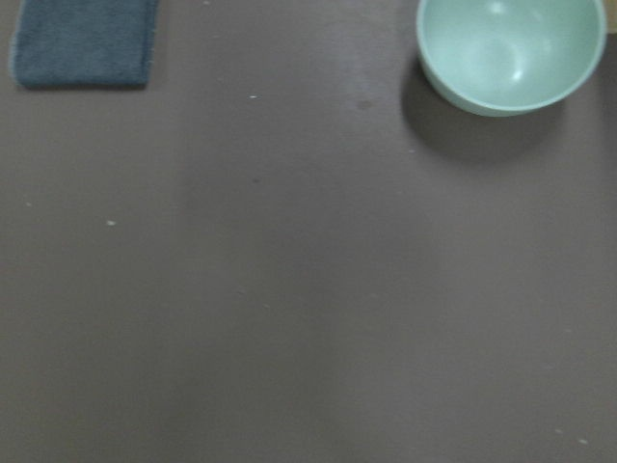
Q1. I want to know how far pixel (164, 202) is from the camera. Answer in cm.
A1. about 38.1 centimeters

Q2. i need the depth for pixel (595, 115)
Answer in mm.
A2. about 368 millimeters

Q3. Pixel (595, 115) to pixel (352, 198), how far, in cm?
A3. about 21.2 centimeters

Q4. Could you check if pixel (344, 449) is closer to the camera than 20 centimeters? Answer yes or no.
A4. no

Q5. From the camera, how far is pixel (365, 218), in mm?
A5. about 369 millimeters

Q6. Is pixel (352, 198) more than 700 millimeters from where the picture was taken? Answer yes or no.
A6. no

